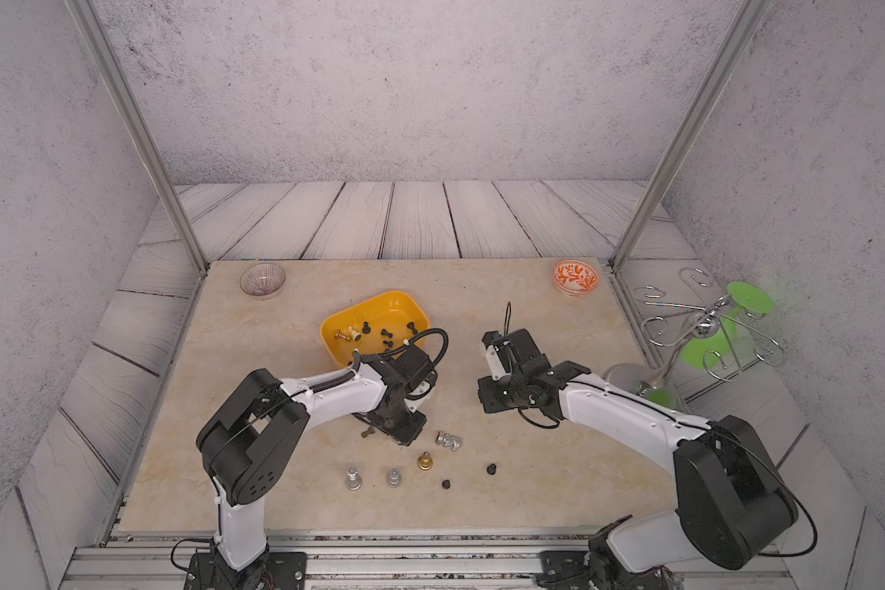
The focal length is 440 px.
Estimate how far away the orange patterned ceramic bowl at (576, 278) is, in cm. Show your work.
Edge pixels: (553, 278), (599, 278)
True size ≈ 11.3 cm
Size in pixels = 599 - 553 = 46 px
Depth = focal length · true size / size in pixels = 440 · 11.3 / 46 = 108.1 cm
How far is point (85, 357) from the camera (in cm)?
79.5
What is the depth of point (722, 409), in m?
0.896
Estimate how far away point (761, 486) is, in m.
0.445
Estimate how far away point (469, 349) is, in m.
1.055
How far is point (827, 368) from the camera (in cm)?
67.9
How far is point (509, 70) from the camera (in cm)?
88.1
